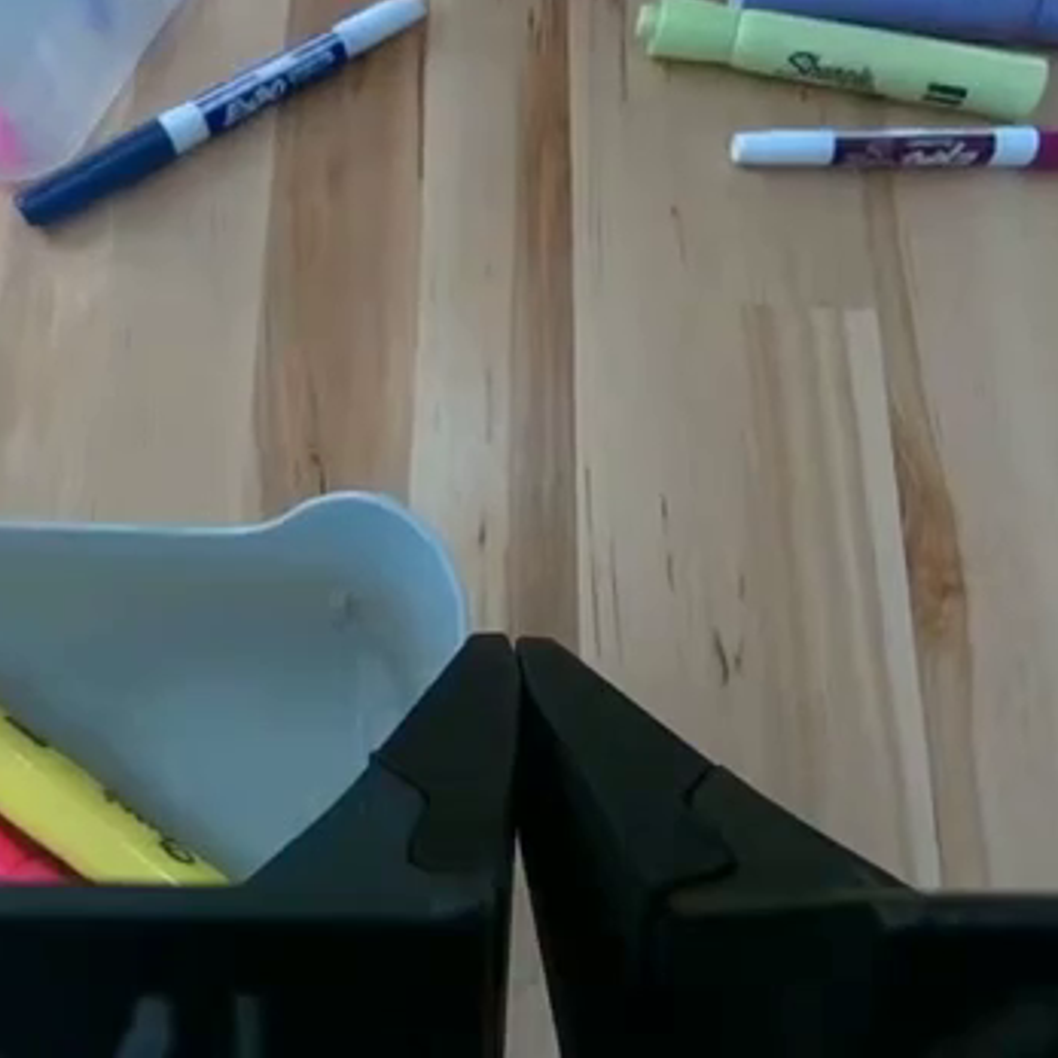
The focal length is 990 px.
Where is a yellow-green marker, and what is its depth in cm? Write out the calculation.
Pixel: (907, 68)
Edge pixels: (637, 22), (1040, 92)
Span in pixels = sqrt((1040 - 637)^2 + (92 - 22)^2) = 409 px
True span ≈ 12.2 cm
Distance = focal length * true span / span in pixels = 990 * 12.2 / 409 = 29.5 cm
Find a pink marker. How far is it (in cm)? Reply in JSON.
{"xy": [928, 147], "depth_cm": 29.2}
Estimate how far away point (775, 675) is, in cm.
24.9
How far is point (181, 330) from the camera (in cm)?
27.1
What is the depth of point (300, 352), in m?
0.27
